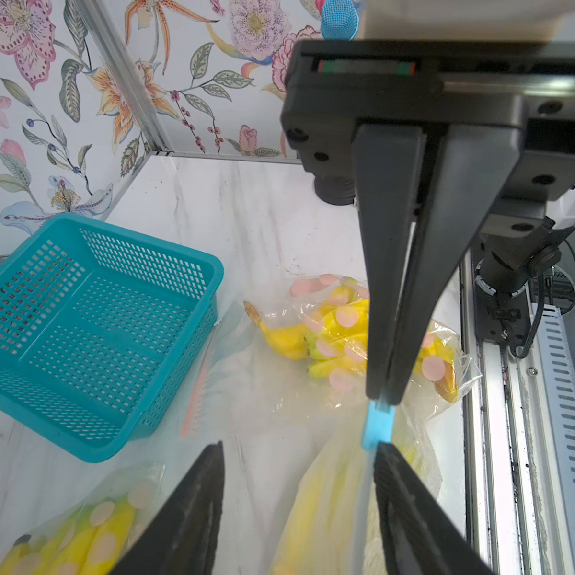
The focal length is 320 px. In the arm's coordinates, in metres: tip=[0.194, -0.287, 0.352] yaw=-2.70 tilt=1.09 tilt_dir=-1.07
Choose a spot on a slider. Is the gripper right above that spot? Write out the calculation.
Slider: pixel (377, 425)
Where the gripper would land: (336, 510)
Gap right in the image ≈ 0.024 m
Gap up in the image ≈ 0.009 m
Image right, in the arm's axes = (cos(yaw), sin(yaw)) = (cos(-2.70), sin(-2.70)) = (-0.904, -0.427)
Image up, in the arm's axes = (-sin(yaw), cos(yaw)) = (0.427, -0.904)
Move = gap right × image right + gap up × image up = 0.024 × (-0.904, -0.427) + 0.009 × (0.427, -0.904) = (-0.018, -0.018) m
Goal = tip + move = (0.194, -0.287) + (-0.018, -0.018) = (0.176, -0.305) m
Distance to move = √((-0.018)² + (-0.018)²) = 0.025 m
Lined up (within 0.02 m)? 0.025 ≥ 0.02, so no
